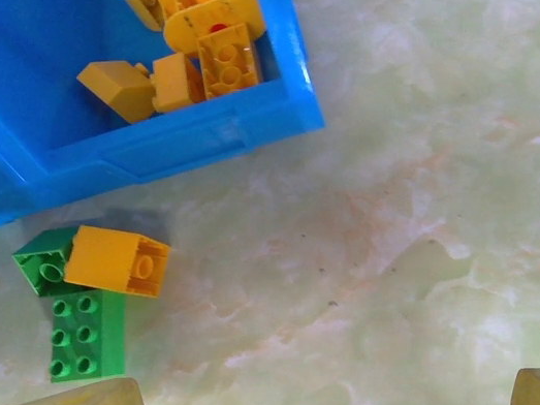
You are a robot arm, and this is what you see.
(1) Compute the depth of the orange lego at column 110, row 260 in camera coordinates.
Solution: 21.2 cm
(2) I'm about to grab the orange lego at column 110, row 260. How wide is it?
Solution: 3.1 cm
